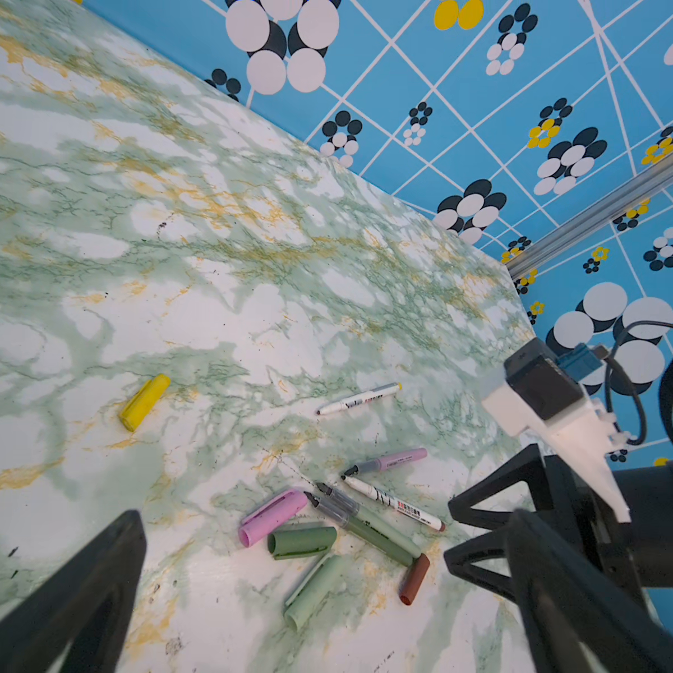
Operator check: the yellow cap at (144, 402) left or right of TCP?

I'm going with left.

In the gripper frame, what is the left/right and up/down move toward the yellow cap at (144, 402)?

Move the gripper 11.8 centimeters left and 7.7 centimeters down.

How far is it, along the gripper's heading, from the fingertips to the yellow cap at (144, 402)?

Around 14.3 centimeters to go.

